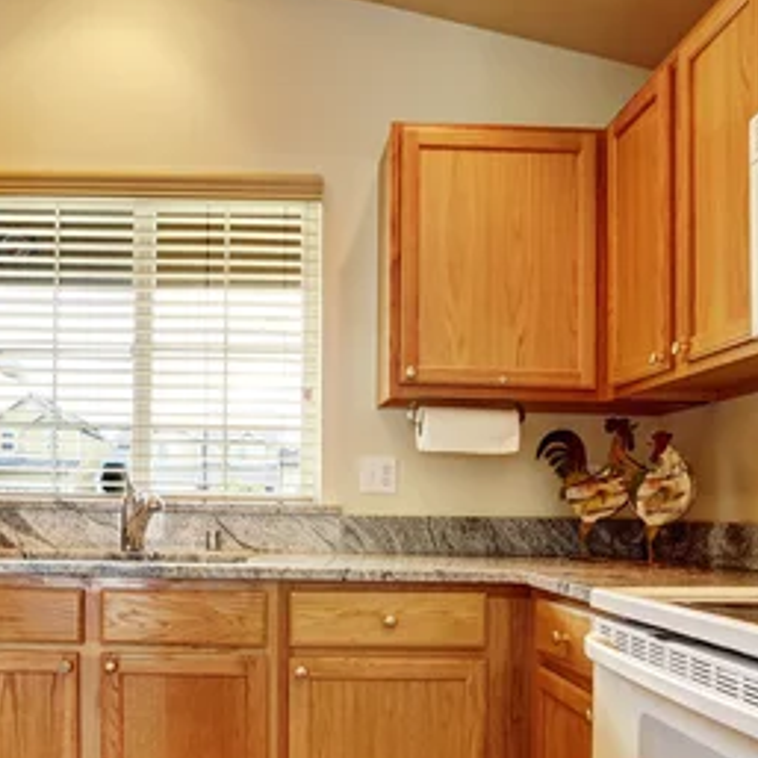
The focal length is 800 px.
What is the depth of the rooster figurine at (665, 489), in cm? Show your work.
Edges: (680, 452), (646, 562)
Physical size ~ 30.1 cm
Size in the image = sqrt((680 - 646)**2 + (562 - 452)**2) = 115 px
Depth = focal length * physical size / size in the image = 800 * 30.1 / 115 = 209.4 cm
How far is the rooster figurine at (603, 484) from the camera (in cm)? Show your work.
Edges: (627, 418), (584, 553)
Physical size ~ 39.5 cm
Size in the image = sqrt((627 - 584)**2 + (553 - 418)**2) = 142 px
Depth = focal length * physical size / size in the image = 800 * 39.5 / 142 = 222.5 cm
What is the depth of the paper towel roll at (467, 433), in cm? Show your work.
Edges: (414, 429), (521, 433)
Physical size ~ 30.8 cm
Size in the image = sqrt((521 - 414)**2 + (433 - 429)**2) = 107 px
Depth = focal length * physical size / size in the image = 800 * 30.8 / 107 = 230.3 cm
